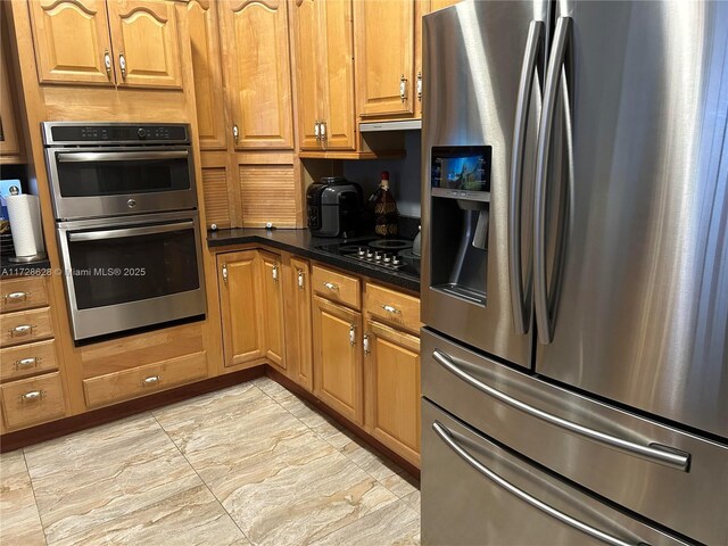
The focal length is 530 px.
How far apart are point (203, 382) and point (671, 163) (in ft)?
8.92

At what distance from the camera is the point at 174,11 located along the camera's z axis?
2.62m

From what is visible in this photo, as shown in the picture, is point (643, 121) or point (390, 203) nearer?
point (643, 121)

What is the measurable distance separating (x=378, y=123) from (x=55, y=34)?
149 centimetres

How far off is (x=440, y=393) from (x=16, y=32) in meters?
2.32

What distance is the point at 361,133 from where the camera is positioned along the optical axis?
8.42 ft

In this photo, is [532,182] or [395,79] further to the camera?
[395,79]

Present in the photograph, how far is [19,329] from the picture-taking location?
2453mm

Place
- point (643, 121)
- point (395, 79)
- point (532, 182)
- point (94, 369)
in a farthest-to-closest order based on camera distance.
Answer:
point (94, 369) > point (395, 79) > point (532, 182) > point (643, 121)

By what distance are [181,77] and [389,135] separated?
110 centimetres

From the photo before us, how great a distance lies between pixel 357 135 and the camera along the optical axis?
2572mm

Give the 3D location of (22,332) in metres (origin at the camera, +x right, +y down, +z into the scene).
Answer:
(-1.58, 0.28, 2.46)

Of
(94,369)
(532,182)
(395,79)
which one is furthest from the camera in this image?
(94,369)

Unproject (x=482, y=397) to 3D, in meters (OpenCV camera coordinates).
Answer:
(0.33, 0.34, 1.46)

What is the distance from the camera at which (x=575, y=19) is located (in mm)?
1075

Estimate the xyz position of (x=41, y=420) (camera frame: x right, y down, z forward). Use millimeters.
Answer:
(-1563, 714, 2582)

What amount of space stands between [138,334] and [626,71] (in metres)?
2.53

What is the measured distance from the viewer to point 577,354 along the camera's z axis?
1188 mm

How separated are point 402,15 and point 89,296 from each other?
1926 millimetres

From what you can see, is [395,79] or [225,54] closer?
[395,79]

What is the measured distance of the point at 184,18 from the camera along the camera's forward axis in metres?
2.66

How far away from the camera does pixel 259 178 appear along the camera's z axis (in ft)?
10.4

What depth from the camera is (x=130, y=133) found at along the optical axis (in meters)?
2.56
